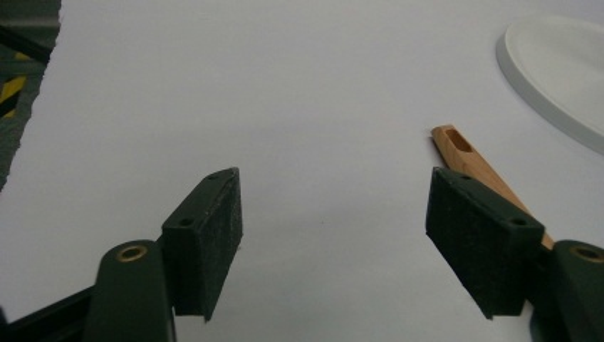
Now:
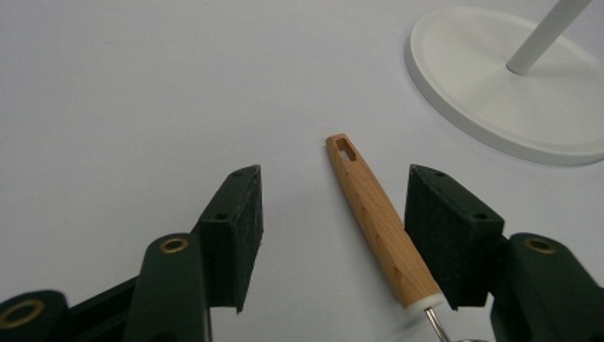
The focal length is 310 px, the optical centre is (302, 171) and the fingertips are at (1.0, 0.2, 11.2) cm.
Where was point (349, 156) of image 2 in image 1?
[459, 147]
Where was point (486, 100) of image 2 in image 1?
[593, 105]
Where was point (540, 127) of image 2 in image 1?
out of view
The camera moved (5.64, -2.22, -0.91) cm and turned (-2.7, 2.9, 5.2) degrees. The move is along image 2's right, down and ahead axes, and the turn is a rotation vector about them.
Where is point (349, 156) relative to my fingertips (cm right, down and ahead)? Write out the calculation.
Same point in image 1: (459, 147)
Lens distortion: small
With the camera's turn undone = (459, 147) rotated by (2.7, -2.9, -5.2) degrees = (437, 120)
Parallax in x = 437 - 349 = 88 px
Pixels from centre = 437 - 302 = 135 px
Depth = (focal length * move right - pixels from centre * move ahead) / parallax = (310 * 5.64 - 135 * (-0.91)) / 88 = (1748.4 - (-122.85)) / 88 = 1871.25 / 88 = 21.3 cm
Right of the camera = (x - centre x) * depth / focal length = (349 - 302) * 21.3 / 310 = 3.2 cm
Down from the camera = (y - centre y) * depth / focal length = (156 - 171) * 21.3 / 310 = -1.0 cm
Offset = (right, down, depth) - fingertips = (3.2, -1.0, 21.3) - (1.0, 0.2, 11.2) = (2.2, -1.2, 10.1) cm
Between the fingers? no
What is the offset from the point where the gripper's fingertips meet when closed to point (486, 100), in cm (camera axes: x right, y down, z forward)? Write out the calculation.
Same point in image 1: (593, 105)
Lens distortion: small
With the camera's turn undone = (593, 105) rotated by (2.7, -2.9, -5.2) degrees = (561, 68)
Parallax in x = 561 - 486 = 75 px
Pixels from centre = 561 - 302 = 259 px
Depth = (focal length * move right - pixels from centre * move ahead) / parallax = (310 * 5.64 - 259 * (-0.91)) / 75 = (1748.4 - (-235.69)) / 75 = 1984.09 / 75 = 26.5 cm
Right of the camera ≈ 15.9 cm
Down from the camera ≈ -6.1 cm
Offset = (right, down, depth) - fingertips = (15.9, -6.1, 26.5) - (1.0, 0.2, 11.2) = (14.9, -6.3, 15.3) cm
Between the fingers? no
